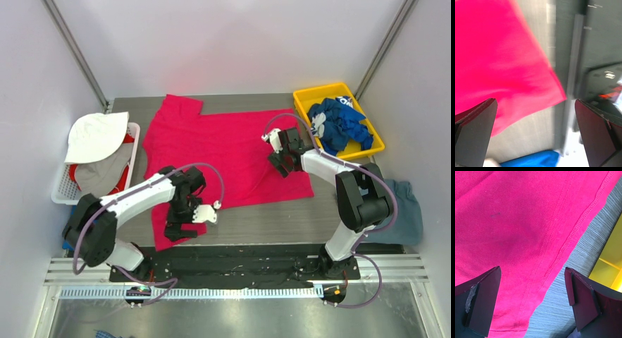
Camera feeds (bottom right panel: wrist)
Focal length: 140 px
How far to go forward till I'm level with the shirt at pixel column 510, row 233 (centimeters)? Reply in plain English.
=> In the pointing direction, the distance still to close between the jaws and the shirt at pixel column 510, row 233 is 3.6 cm.
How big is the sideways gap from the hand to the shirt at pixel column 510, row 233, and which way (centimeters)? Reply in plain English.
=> For the fingers to line up with the shirt at pixel column 510, row 233, the hand should shift 2.6 cm to the left.
